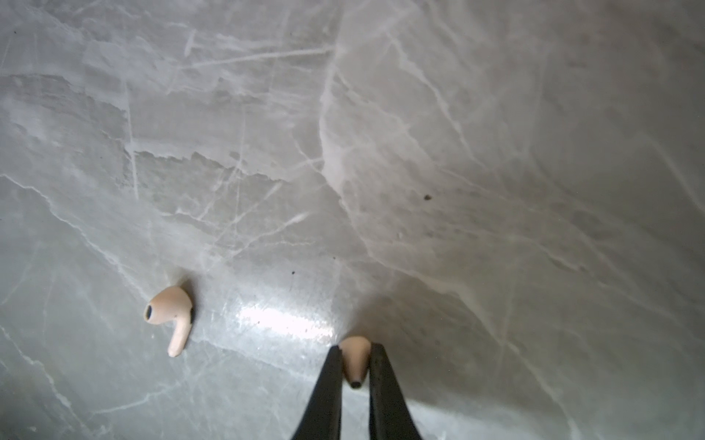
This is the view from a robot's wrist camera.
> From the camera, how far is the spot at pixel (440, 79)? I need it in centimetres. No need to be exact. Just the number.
9
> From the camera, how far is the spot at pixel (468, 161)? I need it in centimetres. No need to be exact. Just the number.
9
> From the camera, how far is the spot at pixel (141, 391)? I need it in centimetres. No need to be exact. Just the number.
13
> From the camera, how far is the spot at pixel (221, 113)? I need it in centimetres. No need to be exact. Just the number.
11
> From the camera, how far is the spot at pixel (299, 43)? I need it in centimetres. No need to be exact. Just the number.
10
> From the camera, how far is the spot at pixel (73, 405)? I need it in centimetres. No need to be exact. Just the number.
14
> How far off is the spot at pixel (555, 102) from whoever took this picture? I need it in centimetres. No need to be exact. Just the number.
8
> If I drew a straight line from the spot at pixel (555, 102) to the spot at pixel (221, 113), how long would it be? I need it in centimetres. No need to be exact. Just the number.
13
